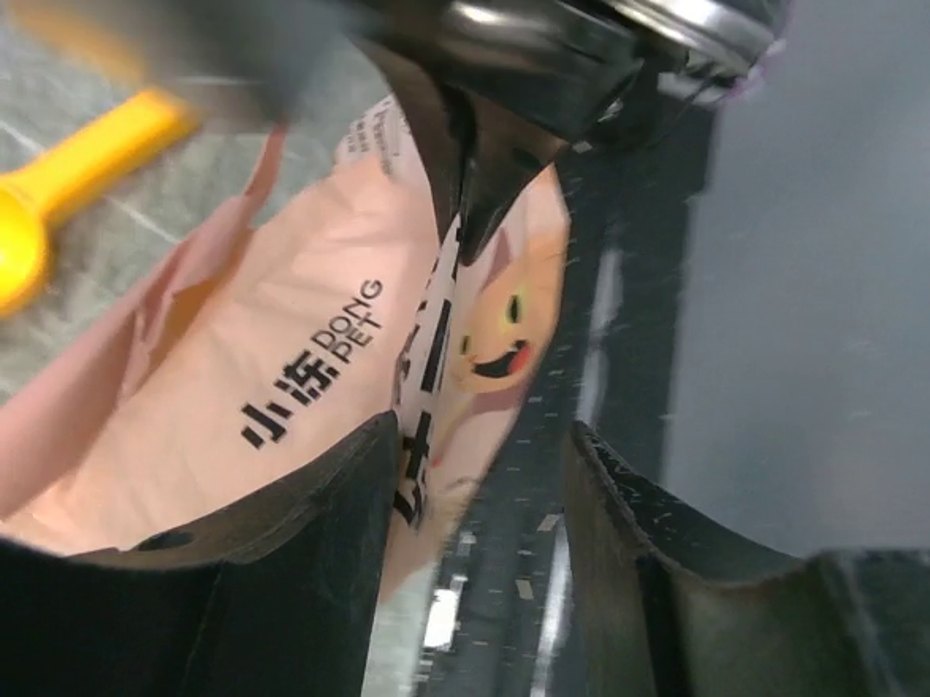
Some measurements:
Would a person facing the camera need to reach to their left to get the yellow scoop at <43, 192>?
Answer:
no
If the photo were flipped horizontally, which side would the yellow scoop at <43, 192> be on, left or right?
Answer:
right
